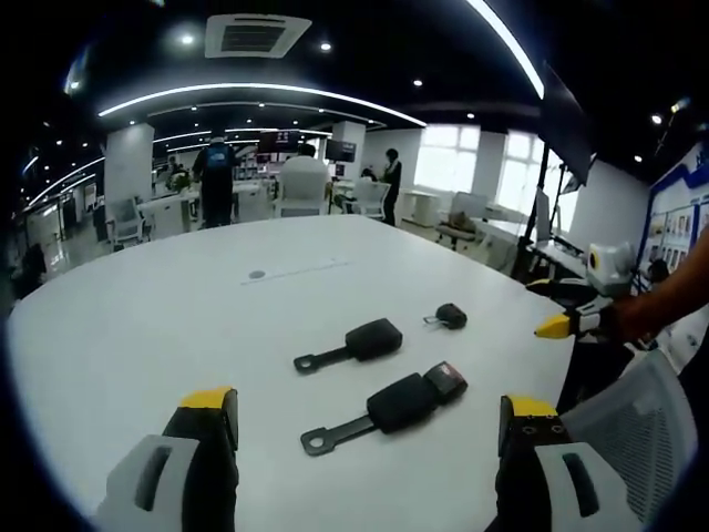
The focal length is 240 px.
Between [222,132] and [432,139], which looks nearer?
[222,132]

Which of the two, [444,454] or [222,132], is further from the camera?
[222,132]

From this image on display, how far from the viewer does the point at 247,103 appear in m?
3.422

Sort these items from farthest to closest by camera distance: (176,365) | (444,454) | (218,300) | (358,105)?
(358,105) → (218,300) → (176,365) → (444,454)

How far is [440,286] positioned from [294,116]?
655.0 cm

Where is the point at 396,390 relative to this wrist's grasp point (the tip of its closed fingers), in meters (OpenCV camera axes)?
(0.031, 0.058, 0.125)

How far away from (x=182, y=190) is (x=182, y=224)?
54.9 cm

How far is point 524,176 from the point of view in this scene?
3.285 meters

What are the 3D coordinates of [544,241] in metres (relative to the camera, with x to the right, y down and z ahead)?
(0.854, -0.212, 0.862)

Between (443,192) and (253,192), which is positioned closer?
(253,192)

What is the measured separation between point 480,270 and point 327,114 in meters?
6.212

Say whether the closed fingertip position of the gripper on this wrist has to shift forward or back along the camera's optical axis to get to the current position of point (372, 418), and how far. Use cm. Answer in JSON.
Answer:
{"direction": "forward", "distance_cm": 10.9}

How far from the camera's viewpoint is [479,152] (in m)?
3.848

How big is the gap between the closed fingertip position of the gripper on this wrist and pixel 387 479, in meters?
0.137

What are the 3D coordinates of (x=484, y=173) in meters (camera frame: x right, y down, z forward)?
(2.408, -2.257, 3.888)

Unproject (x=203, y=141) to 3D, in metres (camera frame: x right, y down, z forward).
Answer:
(-4.146, -3.703, 4.082)

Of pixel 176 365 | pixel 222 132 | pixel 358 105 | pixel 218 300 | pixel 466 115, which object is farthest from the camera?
pixel 358 105

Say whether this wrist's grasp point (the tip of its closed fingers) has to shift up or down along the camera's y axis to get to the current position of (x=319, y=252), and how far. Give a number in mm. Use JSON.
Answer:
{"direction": "up", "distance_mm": 156}

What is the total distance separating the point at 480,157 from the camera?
12.683 ft

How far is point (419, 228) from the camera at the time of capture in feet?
13.837

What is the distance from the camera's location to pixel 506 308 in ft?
1.594

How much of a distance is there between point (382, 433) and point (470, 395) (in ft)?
0.436

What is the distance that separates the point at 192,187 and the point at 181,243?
98.49 inches

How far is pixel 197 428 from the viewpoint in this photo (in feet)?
0.186

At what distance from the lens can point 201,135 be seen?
393.5 centimetres

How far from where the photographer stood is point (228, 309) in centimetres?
37.4

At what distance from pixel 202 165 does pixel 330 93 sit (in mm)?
3104
